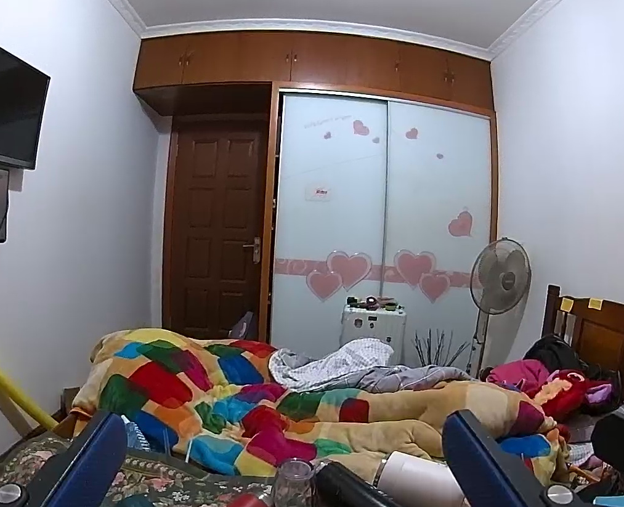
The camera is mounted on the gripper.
At what distance from the camera does the white cup located at x=420, y=485 appear? It's roughly 18.1 in from the lens.
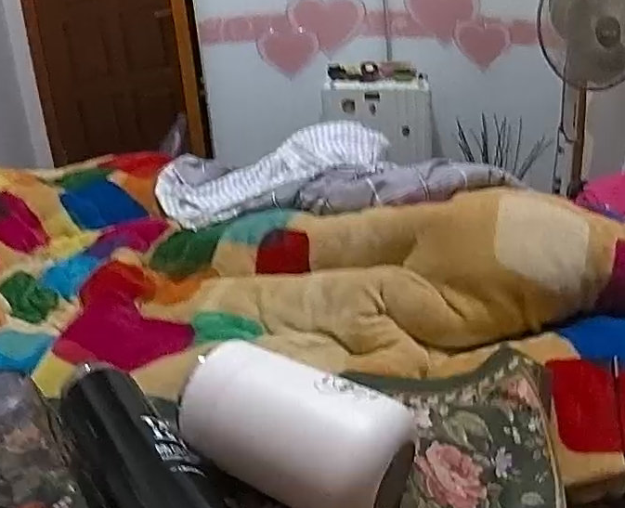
At what distance from the camera does the tan blanket located at x=412, y=280 appear? It's roughly 27.8 in from the lens.
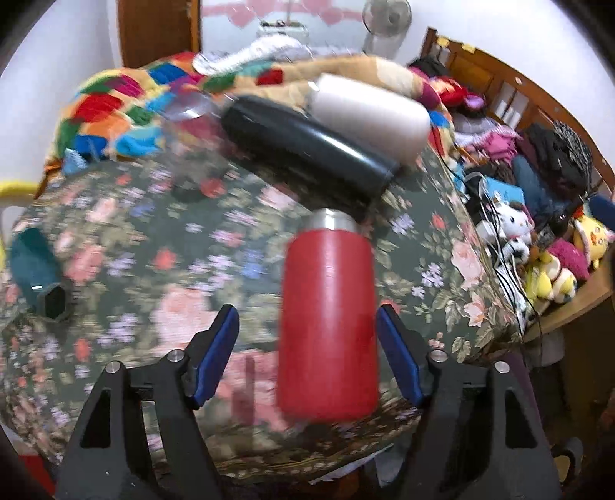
At what distance from the camera does the floral cloth located at x=154, y=246 appear? It's roughly 7.2 in from the lens.
